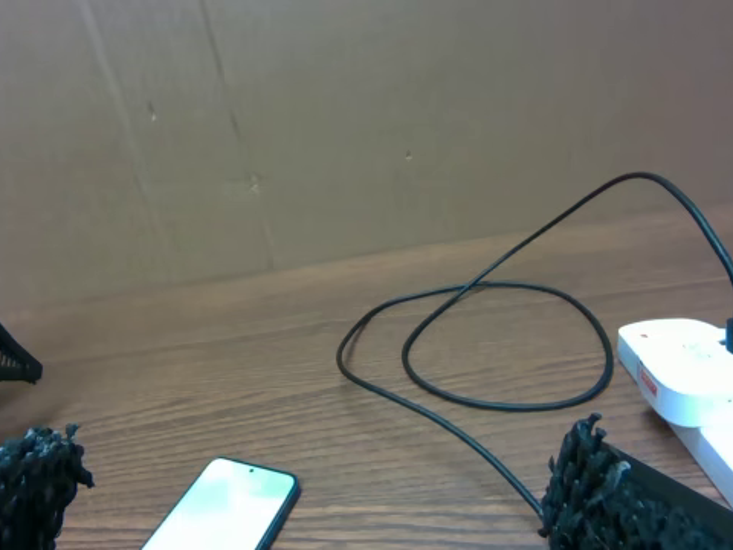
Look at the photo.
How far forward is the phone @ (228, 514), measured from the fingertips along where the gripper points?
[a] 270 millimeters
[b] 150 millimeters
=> [b] 150 millimeters
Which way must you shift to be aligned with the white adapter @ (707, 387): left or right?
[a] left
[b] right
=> [b] right
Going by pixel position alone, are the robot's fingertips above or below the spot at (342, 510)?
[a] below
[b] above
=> [b] above
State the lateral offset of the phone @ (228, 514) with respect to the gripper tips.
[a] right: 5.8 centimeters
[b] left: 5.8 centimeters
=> [b] left: 5.8 centimeters
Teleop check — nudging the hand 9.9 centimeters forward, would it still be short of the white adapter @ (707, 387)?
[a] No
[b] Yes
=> [b] Yes
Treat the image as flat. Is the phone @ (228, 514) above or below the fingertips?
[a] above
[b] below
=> [b] below
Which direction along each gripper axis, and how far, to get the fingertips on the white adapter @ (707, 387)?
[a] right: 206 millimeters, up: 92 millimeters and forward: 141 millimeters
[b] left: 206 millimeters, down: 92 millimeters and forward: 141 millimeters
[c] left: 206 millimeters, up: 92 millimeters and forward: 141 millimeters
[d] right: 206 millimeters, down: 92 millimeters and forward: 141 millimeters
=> [d] right: 206 millimeters, down: 92 millimeters and forward: 141 millimeters
